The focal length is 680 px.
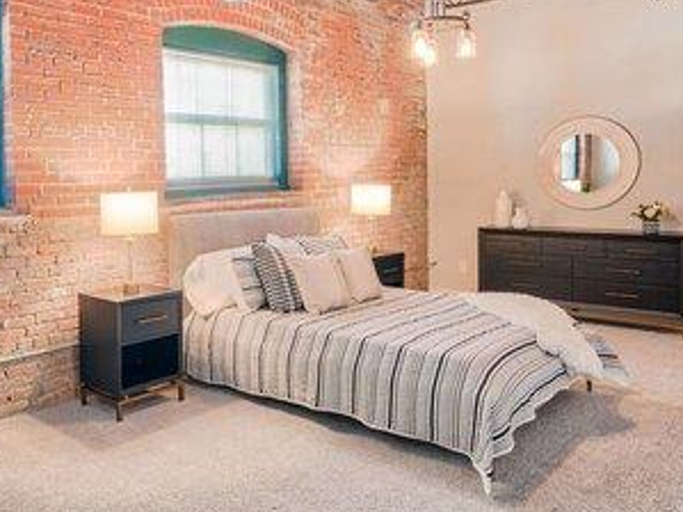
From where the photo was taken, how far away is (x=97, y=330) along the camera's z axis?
4358 mm

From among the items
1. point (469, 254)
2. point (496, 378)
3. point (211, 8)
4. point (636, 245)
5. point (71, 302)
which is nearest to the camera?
point (496, 378)

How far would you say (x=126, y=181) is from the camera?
191 inches

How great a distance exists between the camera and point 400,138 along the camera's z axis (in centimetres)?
805

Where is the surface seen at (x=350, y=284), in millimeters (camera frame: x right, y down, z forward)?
(43, 200, 5093)

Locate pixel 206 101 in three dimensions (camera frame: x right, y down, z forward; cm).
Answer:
(-118, -135, 577)

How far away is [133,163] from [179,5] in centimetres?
135

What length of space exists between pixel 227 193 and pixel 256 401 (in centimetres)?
205

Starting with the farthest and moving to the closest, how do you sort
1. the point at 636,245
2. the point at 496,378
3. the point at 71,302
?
1. the point at 636,245
2. the point at 71,302
3. the point at 496,378

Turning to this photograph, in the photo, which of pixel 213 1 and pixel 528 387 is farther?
pixel 213 1

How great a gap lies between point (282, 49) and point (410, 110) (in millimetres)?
2312

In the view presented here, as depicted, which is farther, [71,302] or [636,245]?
[636,245]

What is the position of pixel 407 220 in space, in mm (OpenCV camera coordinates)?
(733, -431, 8253)

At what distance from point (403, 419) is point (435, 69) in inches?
219

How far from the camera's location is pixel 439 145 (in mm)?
8544

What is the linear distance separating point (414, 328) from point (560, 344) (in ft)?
2.70

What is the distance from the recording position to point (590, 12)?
746cm

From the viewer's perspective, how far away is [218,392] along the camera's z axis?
16.0 feet

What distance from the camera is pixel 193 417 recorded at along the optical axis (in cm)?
437

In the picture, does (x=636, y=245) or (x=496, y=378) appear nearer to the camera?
(x=496, y=378)

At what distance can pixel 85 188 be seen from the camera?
4.53m

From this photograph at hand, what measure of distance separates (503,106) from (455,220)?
56.6 inches

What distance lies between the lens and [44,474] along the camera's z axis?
11.3 feet
